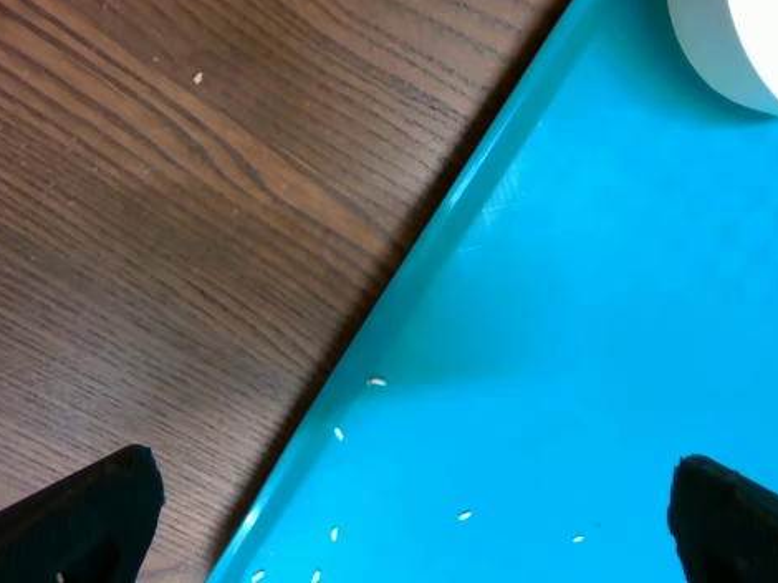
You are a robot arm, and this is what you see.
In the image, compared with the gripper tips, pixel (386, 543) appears lower.
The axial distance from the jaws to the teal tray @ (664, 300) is 0.120 m.
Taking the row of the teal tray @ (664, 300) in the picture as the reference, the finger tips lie below it.
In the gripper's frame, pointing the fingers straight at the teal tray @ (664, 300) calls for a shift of 0.100 m right and 0.028 m down.
